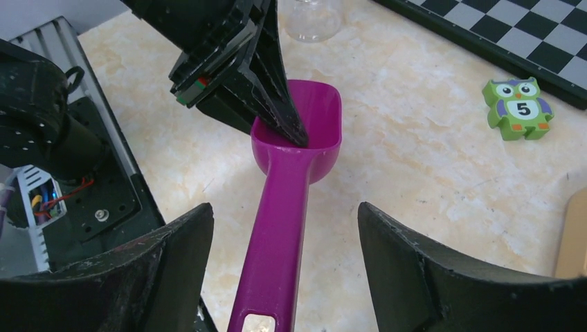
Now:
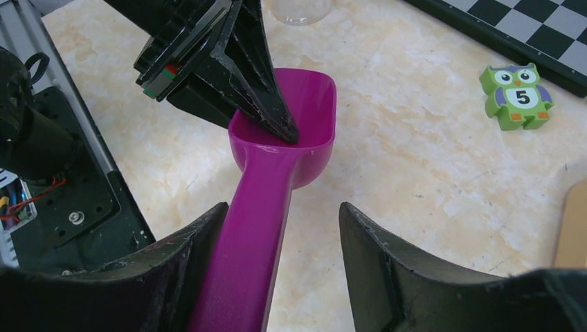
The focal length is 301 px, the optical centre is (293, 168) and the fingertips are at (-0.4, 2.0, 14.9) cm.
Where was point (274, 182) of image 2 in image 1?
[295, 180]
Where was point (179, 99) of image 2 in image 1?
[207, 107]
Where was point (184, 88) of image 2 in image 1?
[212, 97]
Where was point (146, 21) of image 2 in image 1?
[184, 41]
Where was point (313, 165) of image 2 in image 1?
[323, 165]
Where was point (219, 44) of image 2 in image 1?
[244, 61]
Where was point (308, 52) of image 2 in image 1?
[319, 66]
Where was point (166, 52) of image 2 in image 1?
[200, 67]
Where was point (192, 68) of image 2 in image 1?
[220, 81]
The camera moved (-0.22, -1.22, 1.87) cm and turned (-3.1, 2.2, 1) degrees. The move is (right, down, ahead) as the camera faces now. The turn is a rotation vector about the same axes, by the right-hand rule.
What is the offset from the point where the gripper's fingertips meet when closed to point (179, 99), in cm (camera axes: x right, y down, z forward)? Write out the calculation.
Same point in image 1: (207, 107)
Lens distortion: too large to triangulate
Depth by eye ≈ 17.6 cm
Right of the camera = (x − centre x) × depth ÷ focal length = (179 − 293) × 17.6 ÷ 301 = -6.7 cm
Down from the camera = (y − centre y) × depth ÷ focal length = (99 − 168) × 17.6 ÷ 301 = -4.0 cm
Offset = (right, down, depth) − fingertips = (-6.7, -4.0, 17.6) − (-0.4, 2.0, 14.9) = (-6.3, -6.0, 2.7) cm
If I closed now, would that point be between the fingertips? no
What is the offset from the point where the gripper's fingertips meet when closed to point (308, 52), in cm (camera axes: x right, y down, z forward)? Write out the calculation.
Same point in image 1: (319, 66)
Lens distortion: small
Without the rotation = (319, 66) rotated by (3.1, -2.2, -1) degrees = (306, 47)
Shift in y = 47 − 52 = -5 px, too small to triangulate
Depth by eye ≈ 36.3 cm
Right of the camera = (x − centre x) × depth ÷ focal length = (308 − 293) × 36.3 ÷ 301 = 1.8 cm
Down from the camera = (y − centre y) × depth ÷ focal length = (52 − 168) × 36.3 ÷ 301 = -14.0 cm
Offset = (right, down, depth) − fingertips = (1.8, -14.0, 36.3) − (-0.4, 2.0, 14.9) = (2.2, -16.0, 21.4) cm
If I closed now, would that point be between the fingertips? no
